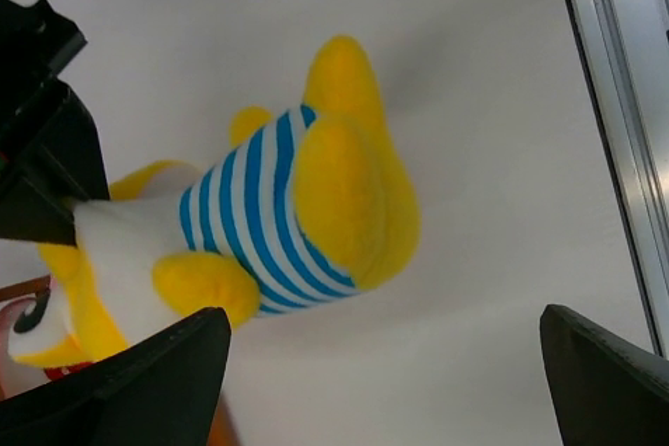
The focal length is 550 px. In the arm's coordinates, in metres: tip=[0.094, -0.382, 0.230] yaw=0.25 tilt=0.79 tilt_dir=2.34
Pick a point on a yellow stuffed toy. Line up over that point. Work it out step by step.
Yellow stuffed toy: pixel (305, 220)
Spot straight below the gripper: (543, 217)
Gap right in the image ≈ -0.042 m
Gap up in the image ≈ 0.021 m
Image right, in the arm's axes = (cos(yaw), sin(yaw)) = (cos(0.25), sin(0.25)) = (0.969, 0.247)
Image up, in the arm's axes = (-sin(yaw), cos(yaw)) = (-0.247, 0.969)
Move = gap right * image right + gap up * image up = -0.042 * (0.969, 0.247) + 0.021 * (-0.247, 0.969) = (-0.046, 0.010) m
Target = tip + move = (0.094, -0.382) + (-0.046, 0.010) = (0.048, -0.372) m
Length of the move = sqrt((-0.046)^2 + 0.010^2) = 0.047 m
Lined up to begin with (within 0.02 m)? 0.047 >= 0.02, so no
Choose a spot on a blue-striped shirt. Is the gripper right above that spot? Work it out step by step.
Blue-striped shirt: pixel (239, 215)
Spot straight below the gripper: (543, 217)
Gap right in the image ≈ -0.073 m
Gap up in the image ≈ 0.021 m
Image right, in the arm's axes = (cos(yaw), sin(yaw)) = (cos(0.25), sin(0.25)) = (0.969, 0.247)
Image up, in the arm's axes = (-sin(yaw), cos(yaw)) = (-0.247, 0.969)
Move = gap right * image right + gap up * image up = -0.073 * (0.969, 0.247) + 0.021 * (-0.247, 0.969) = (-0.076, 0.002) m
Target = tip + move = (0.094, -0.382) + (-0.076, 0.002) = (0.018, -0.380) m
Length of the move = sqrt((-0.076)^2 + 0.002^2) = 0.076 m
Lined up (within 0.02 m)? 0.076 >= 0.02, so no
